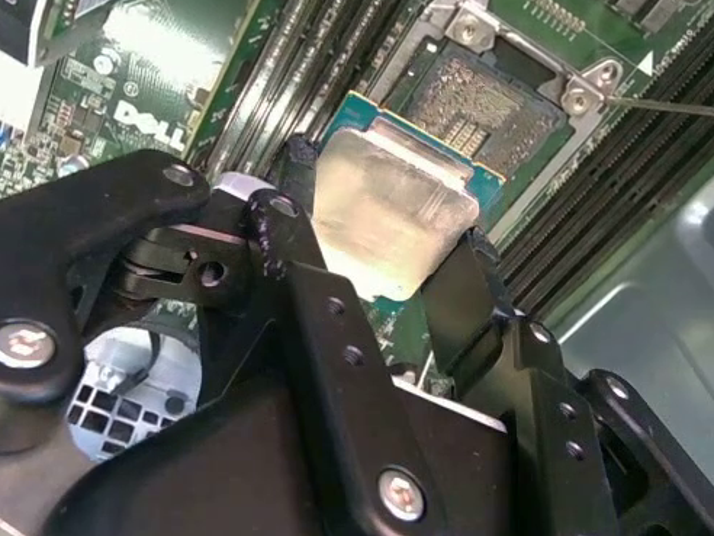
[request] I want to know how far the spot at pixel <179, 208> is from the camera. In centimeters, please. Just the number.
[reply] 9.8
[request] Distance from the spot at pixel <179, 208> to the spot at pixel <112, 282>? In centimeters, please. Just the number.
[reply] 1.7
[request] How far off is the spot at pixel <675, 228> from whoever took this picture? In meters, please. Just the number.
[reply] 0.227
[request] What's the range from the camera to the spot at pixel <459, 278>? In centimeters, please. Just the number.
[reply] 14.4
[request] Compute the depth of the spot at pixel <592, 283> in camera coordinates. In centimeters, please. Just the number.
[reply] 24.5
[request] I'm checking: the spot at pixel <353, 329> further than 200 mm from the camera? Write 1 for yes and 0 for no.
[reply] 0
